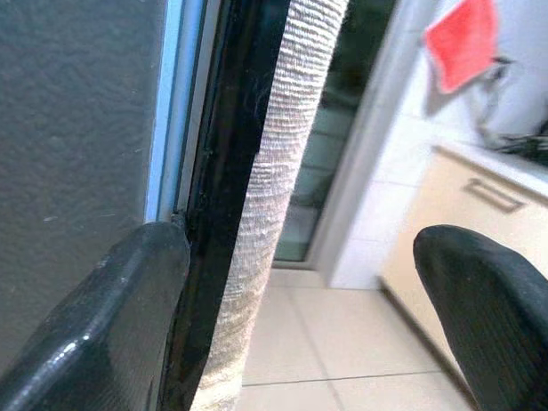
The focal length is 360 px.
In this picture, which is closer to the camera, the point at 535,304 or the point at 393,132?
the point at 535,304

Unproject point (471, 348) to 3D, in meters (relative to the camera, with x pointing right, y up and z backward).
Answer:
(0.041, -0.030, -0.076)

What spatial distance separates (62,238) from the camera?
0.099 metres

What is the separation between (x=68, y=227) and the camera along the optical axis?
0.097 meters

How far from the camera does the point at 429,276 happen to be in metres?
0.094

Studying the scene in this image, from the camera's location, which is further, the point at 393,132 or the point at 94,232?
the point at 393,132

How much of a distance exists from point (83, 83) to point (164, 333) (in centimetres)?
5.8

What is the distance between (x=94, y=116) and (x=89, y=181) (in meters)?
0.017

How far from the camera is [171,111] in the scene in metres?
0.087

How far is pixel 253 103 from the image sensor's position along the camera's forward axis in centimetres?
8.6

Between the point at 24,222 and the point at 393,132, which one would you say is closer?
the point at 24,222

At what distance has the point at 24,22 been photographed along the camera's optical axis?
0.233 feet

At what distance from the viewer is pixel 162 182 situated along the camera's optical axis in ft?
0.307

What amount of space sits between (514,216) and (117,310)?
1.156 m

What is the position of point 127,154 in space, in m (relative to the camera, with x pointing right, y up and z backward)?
(-0.038, 0.013, -0.093)

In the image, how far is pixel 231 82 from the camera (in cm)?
8.2

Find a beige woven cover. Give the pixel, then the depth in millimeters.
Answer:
[271,195], 106 millimeters

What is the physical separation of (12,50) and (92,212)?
41 millimetres
